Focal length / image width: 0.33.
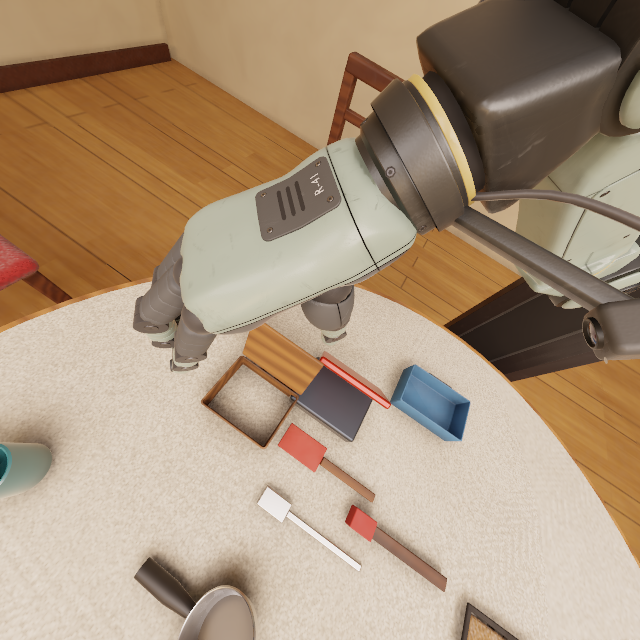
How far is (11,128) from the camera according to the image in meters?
1.50

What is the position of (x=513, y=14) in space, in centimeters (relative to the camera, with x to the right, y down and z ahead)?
(6.5, -10.3, 8.0)

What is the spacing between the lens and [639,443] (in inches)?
61.43

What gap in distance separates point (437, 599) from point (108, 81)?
3.44m

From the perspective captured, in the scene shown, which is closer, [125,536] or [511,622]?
[125,536]

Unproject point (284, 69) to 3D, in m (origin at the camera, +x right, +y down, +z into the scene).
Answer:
(-0.286, -2.018, 1.909)

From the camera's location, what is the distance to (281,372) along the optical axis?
40.5 cm

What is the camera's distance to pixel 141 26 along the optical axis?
80.09 inches

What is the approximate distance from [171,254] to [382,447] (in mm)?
472

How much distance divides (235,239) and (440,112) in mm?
95

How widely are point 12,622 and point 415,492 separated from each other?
0.56m

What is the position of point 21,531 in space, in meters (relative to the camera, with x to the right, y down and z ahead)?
(-0.386, 0.274, 0.307)

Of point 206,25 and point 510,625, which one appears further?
point 206,25

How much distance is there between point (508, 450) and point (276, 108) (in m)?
2.87

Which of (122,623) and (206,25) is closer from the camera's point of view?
(122,623)

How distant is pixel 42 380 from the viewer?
381 millimetres

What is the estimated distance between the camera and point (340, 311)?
13.3 cm

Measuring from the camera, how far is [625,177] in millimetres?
117

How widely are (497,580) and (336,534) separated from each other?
11.61 inches

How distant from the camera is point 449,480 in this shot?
1.506ft

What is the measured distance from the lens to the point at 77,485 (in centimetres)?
33.7

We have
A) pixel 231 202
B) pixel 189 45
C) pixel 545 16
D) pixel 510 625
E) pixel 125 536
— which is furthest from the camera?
pixel 189 45

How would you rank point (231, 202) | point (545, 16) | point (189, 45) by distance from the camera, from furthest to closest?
point (189, 45), point (231, 202), point (545, 16)
